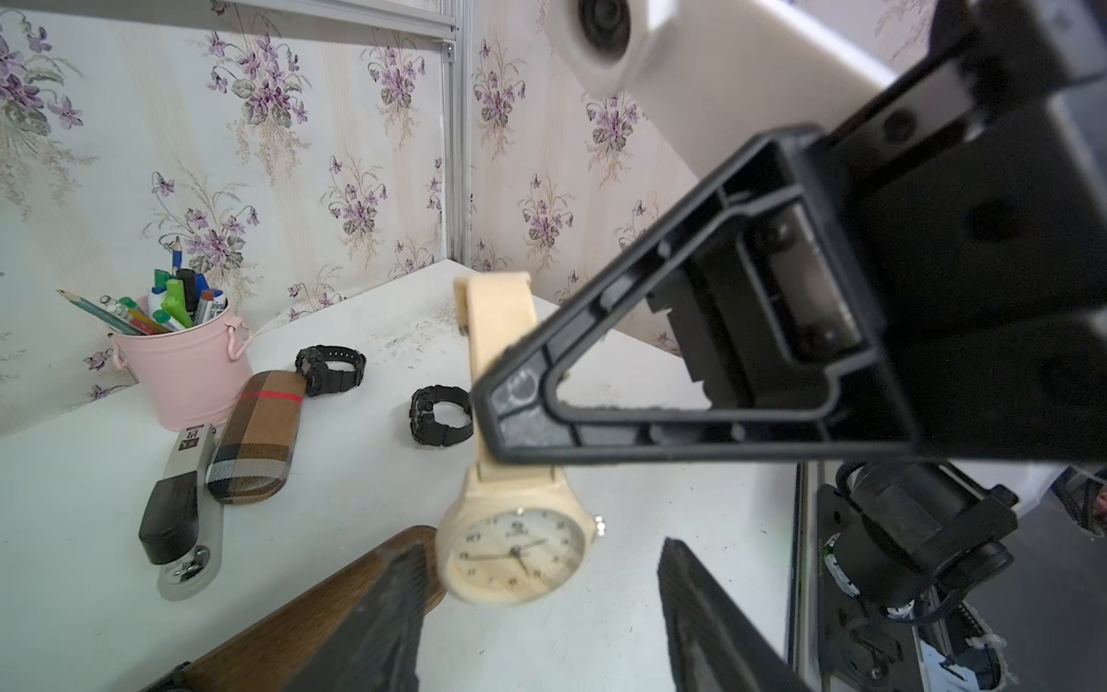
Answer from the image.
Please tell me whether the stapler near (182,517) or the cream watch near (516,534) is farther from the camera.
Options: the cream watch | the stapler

the stapler

